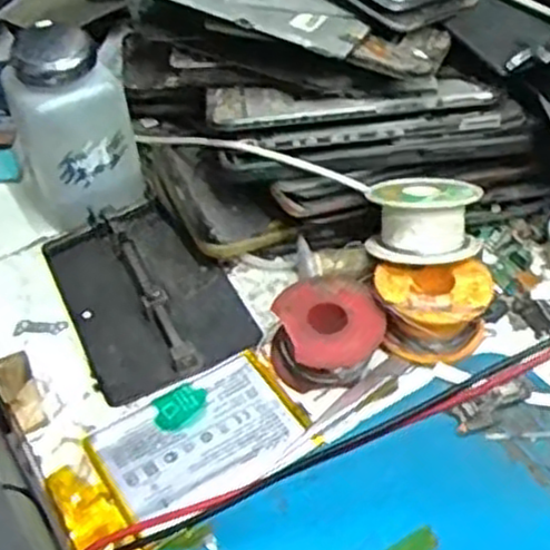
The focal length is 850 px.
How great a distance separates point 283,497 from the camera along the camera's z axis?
0.353 metres

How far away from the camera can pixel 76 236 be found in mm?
463

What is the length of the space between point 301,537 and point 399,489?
0.046m

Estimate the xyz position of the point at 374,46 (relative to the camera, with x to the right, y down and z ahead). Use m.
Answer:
(0.050, -0.115, 0.423)

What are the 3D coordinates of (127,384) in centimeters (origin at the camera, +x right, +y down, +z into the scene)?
(-6.9, 5.1, 39.8)

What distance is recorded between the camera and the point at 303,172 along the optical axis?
0.427 m

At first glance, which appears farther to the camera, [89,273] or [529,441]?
[89,273]

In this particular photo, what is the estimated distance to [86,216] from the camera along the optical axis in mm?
461

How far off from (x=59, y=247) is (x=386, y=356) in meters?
0.189

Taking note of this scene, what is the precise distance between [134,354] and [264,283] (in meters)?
0.078

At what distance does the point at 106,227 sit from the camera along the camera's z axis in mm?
462

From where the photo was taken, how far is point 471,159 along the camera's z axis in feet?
1.399

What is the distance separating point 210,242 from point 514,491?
188 millimetres

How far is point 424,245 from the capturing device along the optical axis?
1.294 ft

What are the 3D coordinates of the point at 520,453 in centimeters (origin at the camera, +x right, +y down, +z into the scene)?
(10.5, 7.6, 36.1)

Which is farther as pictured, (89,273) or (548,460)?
(89,273)

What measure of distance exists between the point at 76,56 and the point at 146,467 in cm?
20.5

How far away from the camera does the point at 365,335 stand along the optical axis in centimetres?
37.7

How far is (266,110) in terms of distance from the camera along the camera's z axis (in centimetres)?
43.5

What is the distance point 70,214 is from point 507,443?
25.6 centimetres
